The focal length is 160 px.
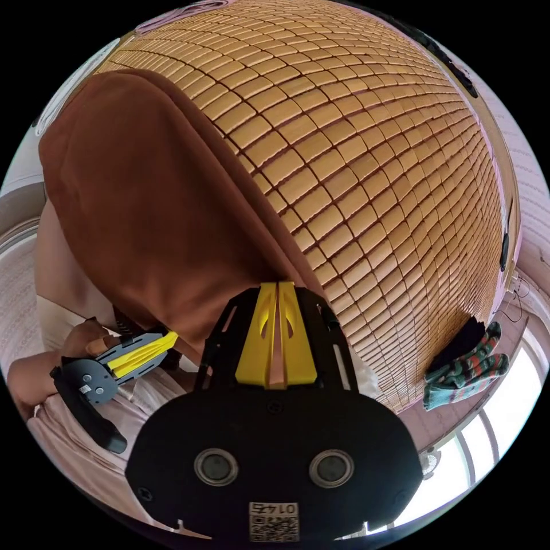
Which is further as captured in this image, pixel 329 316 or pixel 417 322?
pixel 417 322

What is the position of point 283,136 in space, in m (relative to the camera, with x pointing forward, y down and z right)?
(0.105, -0.125, 0.006)

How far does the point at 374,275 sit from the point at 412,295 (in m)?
0.088

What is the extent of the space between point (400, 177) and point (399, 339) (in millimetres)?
242

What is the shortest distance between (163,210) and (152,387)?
0.318 m

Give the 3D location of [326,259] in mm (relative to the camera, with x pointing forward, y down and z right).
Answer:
(152, -22, 50)

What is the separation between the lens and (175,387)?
0.815 feet

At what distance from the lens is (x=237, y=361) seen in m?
0.064

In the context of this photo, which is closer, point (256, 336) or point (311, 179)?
point (256, 336)

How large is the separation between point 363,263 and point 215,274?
150 mm

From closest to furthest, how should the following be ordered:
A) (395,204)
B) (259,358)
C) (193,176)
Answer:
(259,358) → (193,176) → (395,204)

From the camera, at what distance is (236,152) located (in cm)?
10.6

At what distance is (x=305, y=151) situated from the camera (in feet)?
0.366

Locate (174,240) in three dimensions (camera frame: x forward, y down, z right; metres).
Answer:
(0.126, -0.037, -0.093)

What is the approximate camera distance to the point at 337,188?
12.7 centimetres

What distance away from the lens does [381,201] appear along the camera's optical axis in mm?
133

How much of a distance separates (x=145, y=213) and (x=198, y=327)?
0.129 meters

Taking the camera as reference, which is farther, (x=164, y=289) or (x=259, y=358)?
(x=164, y=289)

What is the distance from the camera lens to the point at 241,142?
0.338 feet

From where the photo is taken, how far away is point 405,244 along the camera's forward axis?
152 millimetres

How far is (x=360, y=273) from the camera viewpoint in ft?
0.526

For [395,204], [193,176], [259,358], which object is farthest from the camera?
[395,204]

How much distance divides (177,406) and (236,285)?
112mm
